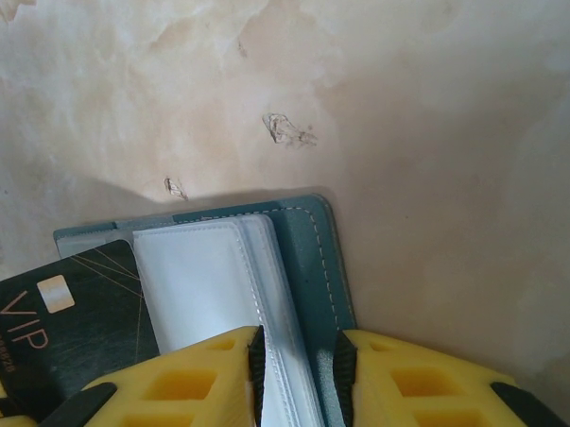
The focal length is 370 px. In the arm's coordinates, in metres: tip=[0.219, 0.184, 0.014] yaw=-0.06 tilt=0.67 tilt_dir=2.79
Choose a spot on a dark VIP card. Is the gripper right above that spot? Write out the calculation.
Dark VIP card: pixel (66, 315)
Where the gripper would land: (305, 344)
Error right in the picture ≈ -0.081 m
Error up in the picture ≈ -0.011 m (as if seen from straight overhead; perspective puts the point's pixel above the landing spot)
Picture right, in the arm's axes = (cos(yaw), sin(yaw)) = (cos(-0.06), sin(-0.06)) = (0.998, -0.060)
Picture up, in the arm's axes = (-sin(yaw), cos(yaw)) = (0.060, 0.998)
Move = error right * picture right + error up * picture up = -0.081 * (0.998, -0.060) + (-0.011) * (0.060, 0.998) = (-0.081, -0.006) m
Goal = tip + move = (0.219, 0.184) + (-0.081, -0.006) = (0.138, 0.178) m
Distance to move = sqrt((-0.081)^2 + (-0.006)^2) = 0.081 m
Lined up (within 0.02 m)? 0.081 >= 0.02, so no
